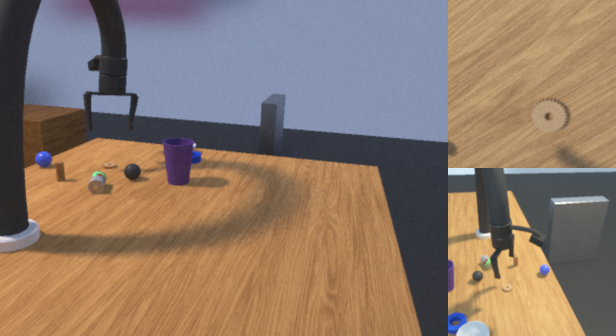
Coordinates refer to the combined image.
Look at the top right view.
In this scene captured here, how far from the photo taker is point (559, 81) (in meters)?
0.247

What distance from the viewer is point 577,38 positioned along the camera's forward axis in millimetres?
231

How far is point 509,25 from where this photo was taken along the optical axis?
9.45 inches

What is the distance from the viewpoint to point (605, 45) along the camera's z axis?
0.750 ft

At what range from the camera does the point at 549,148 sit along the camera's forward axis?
0.270 metres

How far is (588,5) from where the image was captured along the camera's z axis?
0.222 m
